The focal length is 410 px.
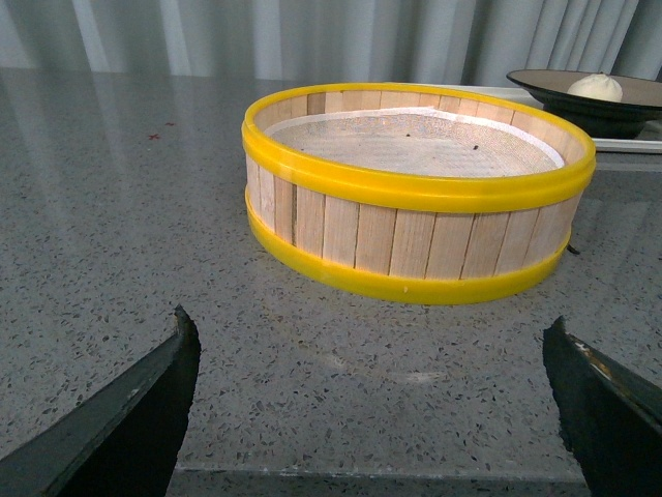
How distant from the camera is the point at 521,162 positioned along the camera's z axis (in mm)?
309

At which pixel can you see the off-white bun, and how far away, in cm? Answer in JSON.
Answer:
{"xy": [595, 88], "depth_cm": 42.8}

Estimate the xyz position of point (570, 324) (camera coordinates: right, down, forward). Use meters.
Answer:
(0.119, 0.035, 0.203)

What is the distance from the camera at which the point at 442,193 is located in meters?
0.179

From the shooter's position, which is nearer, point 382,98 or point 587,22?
point 382,98

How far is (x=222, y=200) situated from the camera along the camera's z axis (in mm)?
303

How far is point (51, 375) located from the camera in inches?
6.41

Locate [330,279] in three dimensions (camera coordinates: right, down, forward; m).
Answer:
(0.000, 0.013, 0.217)

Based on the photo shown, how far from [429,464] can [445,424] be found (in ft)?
0.059

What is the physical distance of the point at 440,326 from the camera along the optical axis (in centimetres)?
19.8

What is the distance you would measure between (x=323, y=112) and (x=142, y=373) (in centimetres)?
31.0

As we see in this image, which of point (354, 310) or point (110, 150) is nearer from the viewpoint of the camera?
point (354, 310)

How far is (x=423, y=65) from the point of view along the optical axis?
713 millimetres

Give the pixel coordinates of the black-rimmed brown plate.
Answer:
[537, 84]

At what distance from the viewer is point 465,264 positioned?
200 mm

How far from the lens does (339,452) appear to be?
0.464 feet

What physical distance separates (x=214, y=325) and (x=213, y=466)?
69mm

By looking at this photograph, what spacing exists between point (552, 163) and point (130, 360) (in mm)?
279

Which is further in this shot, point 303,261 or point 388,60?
point 388,60
